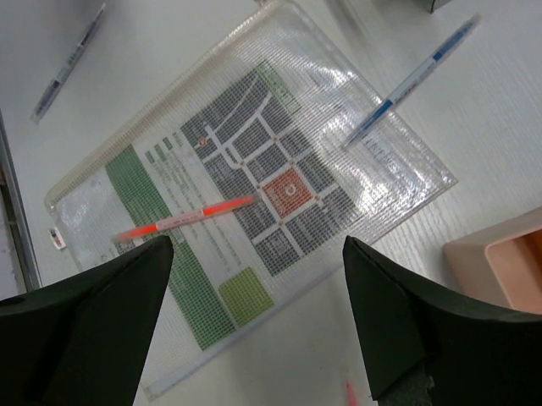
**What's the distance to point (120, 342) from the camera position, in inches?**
4.0 inches

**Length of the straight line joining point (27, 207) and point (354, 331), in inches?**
14.3 inches

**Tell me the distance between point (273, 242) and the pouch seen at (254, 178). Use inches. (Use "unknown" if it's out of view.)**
2.4 inches

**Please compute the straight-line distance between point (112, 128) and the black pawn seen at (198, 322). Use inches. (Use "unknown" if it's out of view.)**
unknown

